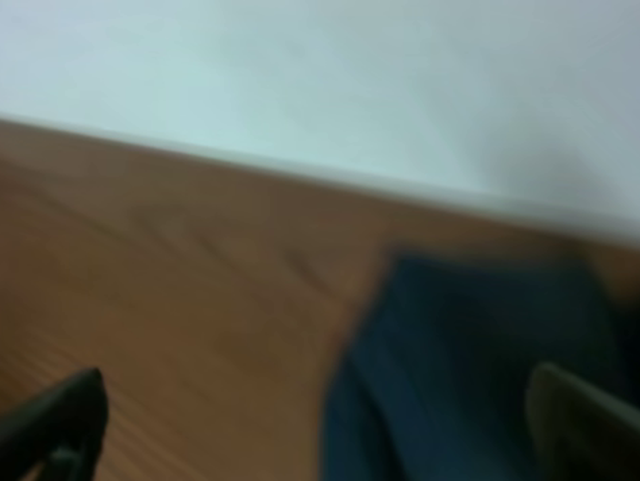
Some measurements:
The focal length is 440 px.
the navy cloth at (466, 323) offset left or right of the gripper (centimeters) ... right by 12
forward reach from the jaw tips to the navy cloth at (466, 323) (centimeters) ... 21
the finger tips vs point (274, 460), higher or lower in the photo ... higher
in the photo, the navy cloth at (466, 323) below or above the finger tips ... above
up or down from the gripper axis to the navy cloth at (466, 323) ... down
